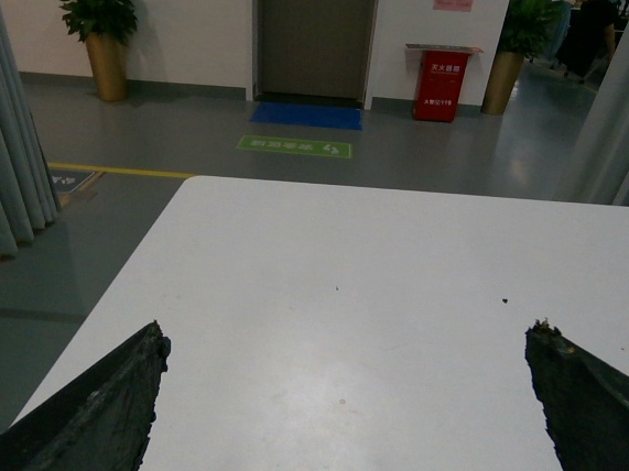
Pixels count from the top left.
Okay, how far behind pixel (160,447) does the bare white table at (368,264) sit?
It's 24.0 cm deeper.
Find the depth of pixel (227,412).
Looks like 33.2 cm.
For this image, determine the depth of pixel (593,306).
Maybe 49.9 cm.
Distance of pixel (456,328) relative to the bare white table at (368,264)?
The distance is about 13.7 cm.
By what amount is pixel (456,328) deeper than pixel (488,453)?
Looks like 12.7 cm.
